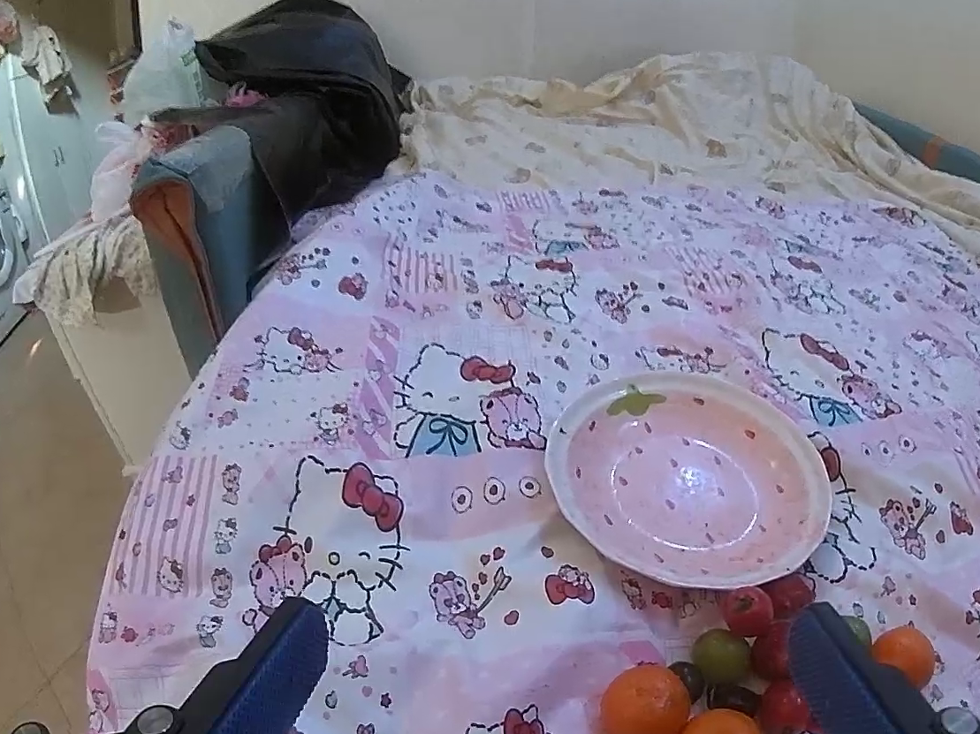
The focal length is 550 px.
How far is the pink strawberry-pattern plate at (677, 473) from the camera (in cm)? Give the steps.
Real size ≈ 21.1 cm
Edges: (557, 420), (821, 539)
Size in pixels = √((821 - 557)² + (539 - 420)²) = 290 px
Distance = focal length · real size / size in pixels = 550 · 21.1 / 290 = 40.0 cm
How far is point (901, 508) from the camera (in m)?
0.39
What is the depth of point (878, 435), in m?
0.46
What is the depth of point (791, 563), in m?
0.34
